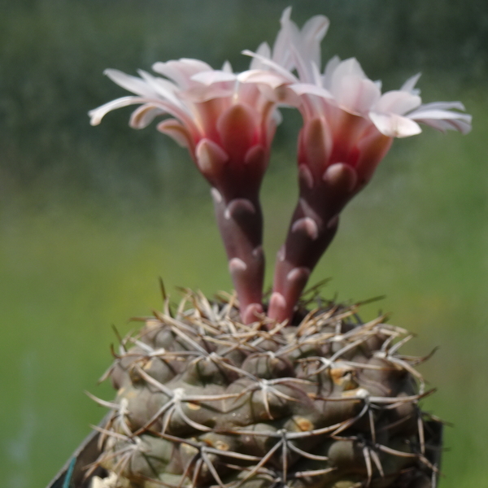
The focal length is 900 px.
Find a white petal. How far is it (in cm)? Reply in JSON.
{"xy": [443, 119], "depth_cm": 15.5}
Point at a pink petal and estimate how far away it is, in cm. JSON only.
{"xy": [315, 145], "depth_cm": 15.0}
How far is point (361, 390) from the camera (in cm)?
14.3
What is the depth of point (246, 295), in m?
0.160
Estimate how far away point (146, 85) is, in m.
0.157
